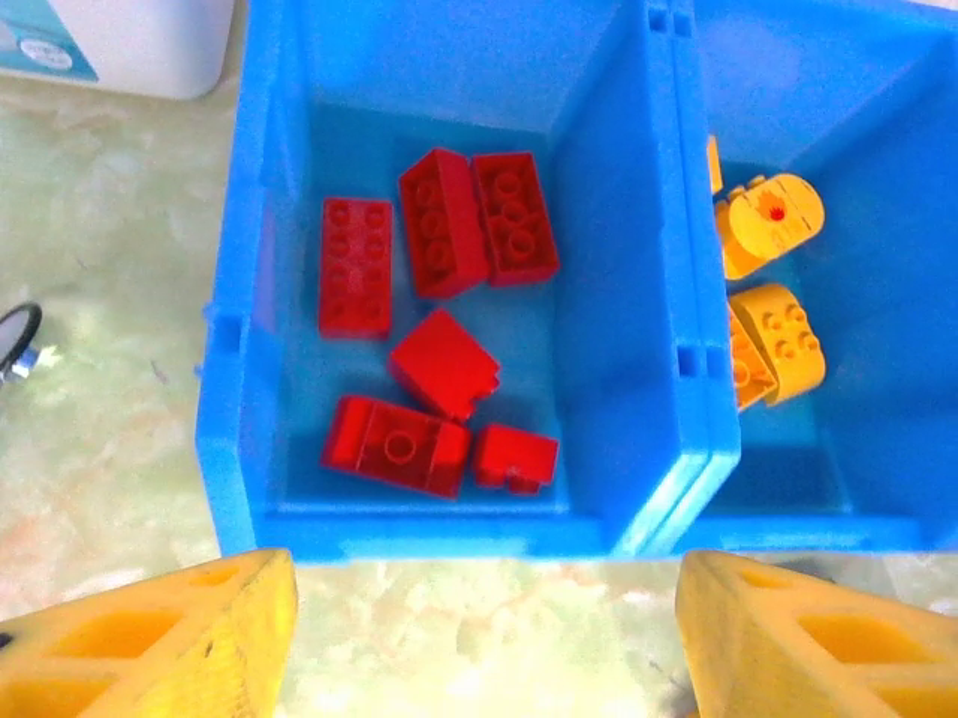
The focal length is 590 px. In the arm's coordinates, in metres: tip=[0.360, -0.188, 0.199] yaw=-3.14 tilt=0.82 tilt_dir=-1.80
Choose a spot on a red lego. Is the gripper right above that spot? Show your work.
Red lego: pixel (440, 365)
Going straight down, the gripper lands at: (404, 535)
Gap right in the image ≈ 0.014 m
Gap up in the image ≈ 0.070 m
Image right, in the arm's axes = (cos(yaw), sin(yaw)) = (cos(-3.14), sin(-3.14)) = (-1.000, -0.002)
Image up, in the arm's axes = (-sin(yaw), cos(yaw)) = (0.002, -1.000)
Move = gap right · image right + gap up · image up = 0.014 · (-1.000, -0.002) + 0.070 · (0.002, -1.000) = (-0.014, -0.070) m
Target = tip + move = (0.360, -0.188) + (-0.014, -0.070) = (0.346, -0.258) m
Distance to move = √((-0.014)² + (-0.070)²) = 0.071 m
Lined up (within 0.02 m)? 0.071 ≥ 0.02, so no
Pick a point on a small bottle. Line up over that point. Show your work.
Small bottle: pixel (160, 48)
Going straight down, the gripper lands at: (404, 535)
Gap right in the image ≈ -0.115 m
Gap up in the image ≈ 0.199 m
Image right, in the arm's axes = (cos(yaw), sin(yaw)) = (cos(-3.14), sin(-3.14)) = (-1.000, -0.002)
Image up, in the arm's axes = (-sin(yaw), cos(yaw)) = (0.002, -1.000)
Move = gap right · image right + gap up · image up = -0.115 · (-1.000, -0.002) + 0.199 · (0.002, -1.000) = (0.115, -0.199) m
Target = tip + move = (0.360, -0.188) + (0.115, -0.199) = (0.475, -0.387) m
Distance to move = √(0.115² + (-0.199)²) = 0.230 m
Lined up already (within 0.02 m)? 0.230 ≥ 0.02, so no
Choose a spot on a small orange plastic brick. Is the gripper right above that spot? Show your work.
Small orange plastic brick: pixel (770, 313)
Going straight down, the gripper lands at: (404, 535)
Gap right in the image ≈ 0.192 m
Gap up in the image ≈ 0.116 m
Image right, in the arm's axes = (cos(yaw), sin(yaw)) = (cos(-3.14), sin(-3.14)) = (-1.000, -0.002)
Image up, in the arm's axes = (-sin(yaw), cos(yaw)) = (0.002, -1.000)
Move = gap right · image right + gap up · image up = 0.192 · (-1.000, -0.002) + 0.116 · (0.002, -1.000) = (-0.192, -0.116) m
Target = tip + move = (0.360, -0.188) + (-0.192, -0.116) = (0.168, -0.304) m
Distance to move = √((-0.192)² + (-0.116)²) = 0.224 m
Lined up (within 0.02 m)? 0.224 ≥ 0.02, so no
